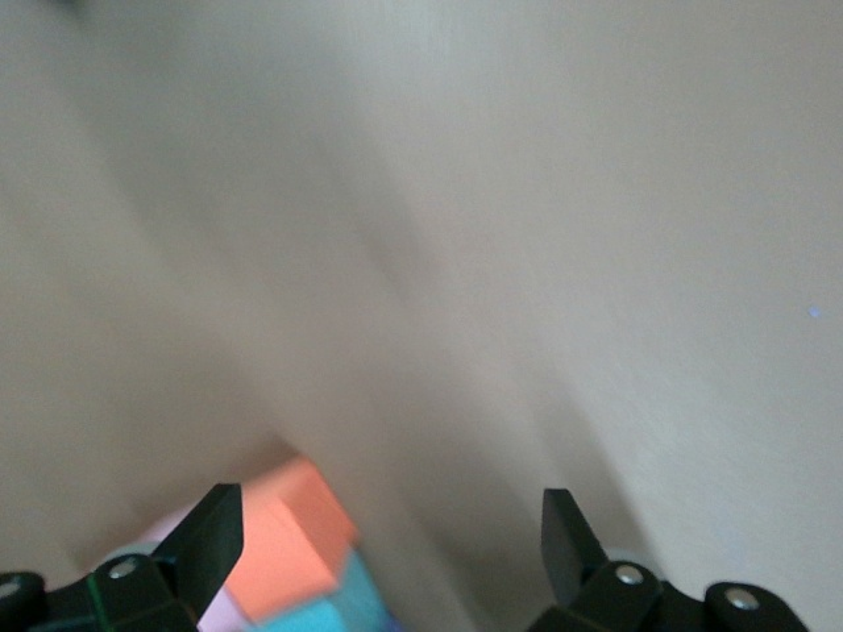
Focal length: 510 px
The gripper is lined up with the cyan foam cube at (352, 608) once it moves 3.6 centimetres left and 13.2 centimetres down.
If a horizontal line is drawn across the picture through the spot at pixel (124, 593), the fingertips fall above it.
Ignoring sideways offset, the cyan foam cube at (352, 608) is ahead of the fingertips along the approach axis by 14.4 centimetres.
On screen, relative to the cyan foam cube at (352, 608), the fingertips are higher.
